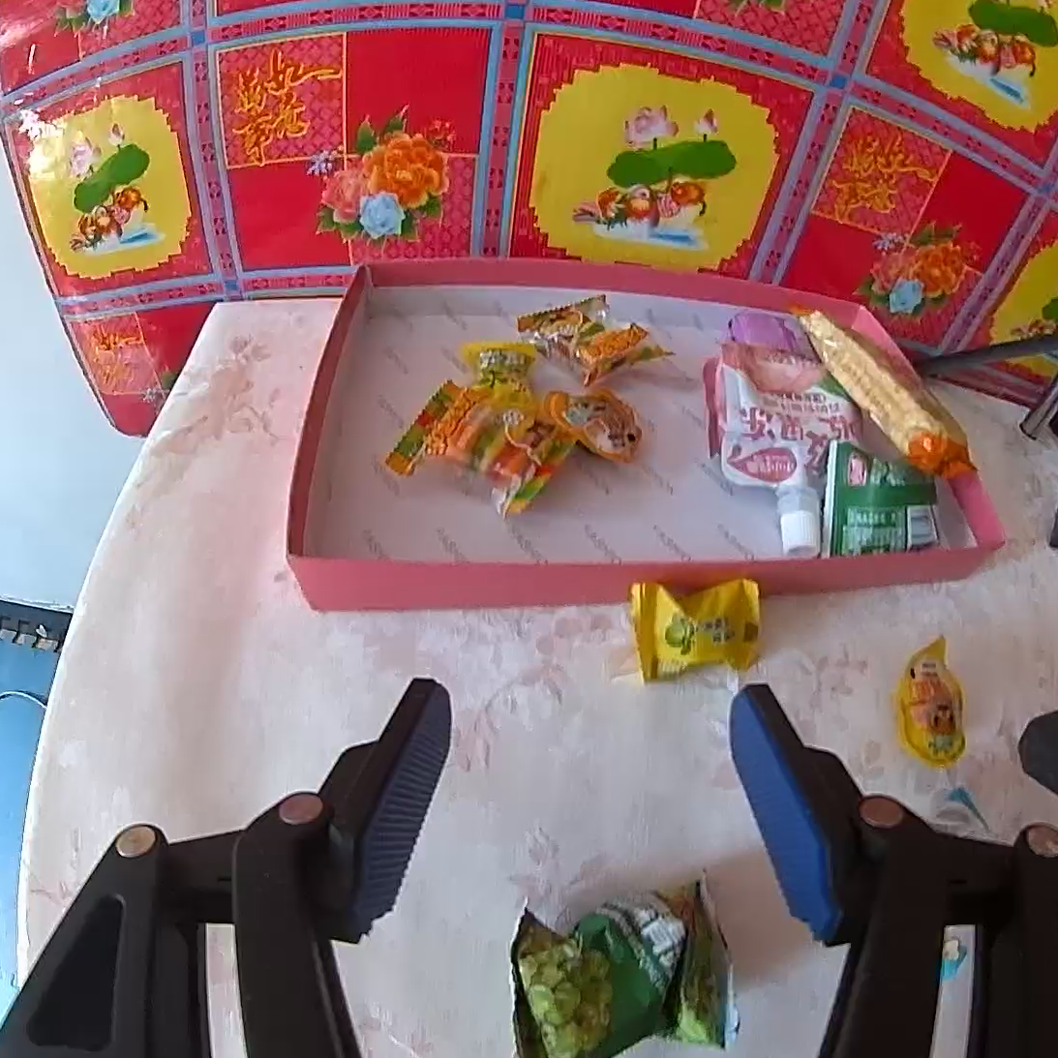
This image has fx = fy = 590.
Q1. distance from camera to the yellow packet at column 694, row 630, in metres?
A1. Roughly 0.174m.

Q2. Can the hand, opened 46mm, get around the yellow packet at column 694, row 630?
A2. Yes.

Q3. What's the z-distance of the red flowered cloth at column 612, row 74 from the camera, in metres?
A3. It's about 0.196m away.

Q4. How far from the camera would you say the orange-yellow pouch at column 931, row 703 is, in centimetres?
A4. 17.5cm.

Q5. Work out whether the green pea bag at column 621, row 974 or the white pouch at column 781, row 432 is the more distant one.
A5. Looks like the white pouch.

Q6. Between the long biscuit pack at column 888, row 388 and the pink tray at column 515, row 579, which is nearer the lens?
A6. That would be the pink tray.

